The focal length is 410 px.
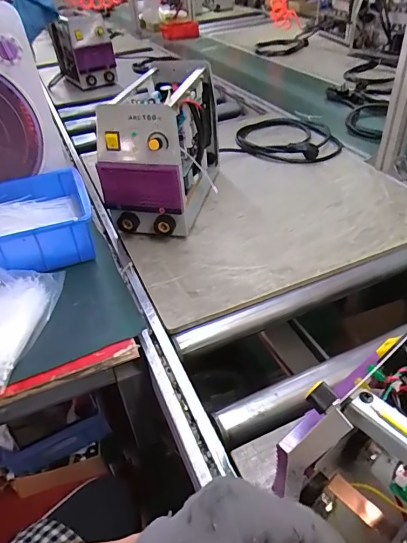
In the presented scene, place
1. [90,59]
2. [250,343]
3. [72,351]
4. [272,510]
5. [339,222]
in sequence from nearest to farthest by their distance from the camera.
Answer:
[272,510], [72,351], [339,222], [250,343], [90,59]

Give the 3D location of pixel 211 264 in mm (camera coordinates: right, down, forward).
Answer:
(14, -12, 715)

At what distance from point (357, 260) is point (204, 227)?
0.29m

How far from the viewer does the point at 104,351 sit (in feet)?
1.79

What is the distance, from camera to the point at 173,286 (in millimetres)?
671

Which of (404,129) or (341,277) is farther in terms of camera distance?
(404,129)

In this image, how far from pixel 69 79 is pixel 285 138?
0.97m

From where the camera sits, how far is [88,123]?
1288mm

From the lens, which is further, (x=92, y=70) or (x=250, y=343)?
(x=92, y=70)

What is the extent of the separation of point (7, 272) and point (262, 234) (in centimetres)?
43.3

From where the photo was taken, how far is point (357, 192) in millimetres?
858

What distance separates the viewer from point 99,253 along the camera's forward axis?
684mm

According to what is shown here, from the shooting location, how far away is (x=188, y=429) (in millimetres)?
486

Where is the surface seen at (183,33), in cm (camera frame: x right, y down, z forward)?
(-11.8, -142.7, 243.5)

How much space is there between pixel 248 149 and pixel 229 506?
892 mm

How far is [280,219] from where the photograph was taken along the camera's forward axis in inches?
30.82

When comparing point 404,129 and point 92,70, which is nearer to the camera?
point 404,129

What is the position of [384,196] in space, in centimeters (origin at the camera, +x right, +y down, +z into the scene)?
(37.1, -15.3, 83.2)

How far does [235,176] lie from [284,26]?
160.0cm

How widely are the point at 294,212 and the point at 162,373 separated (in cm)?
43.9

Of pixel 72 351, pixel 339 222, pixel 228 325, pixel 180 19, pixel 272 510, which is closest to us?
pixel 272 510

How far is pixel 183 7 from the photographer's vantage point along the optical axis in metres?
2.42

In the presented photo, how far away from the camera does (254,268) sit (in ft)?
2.26
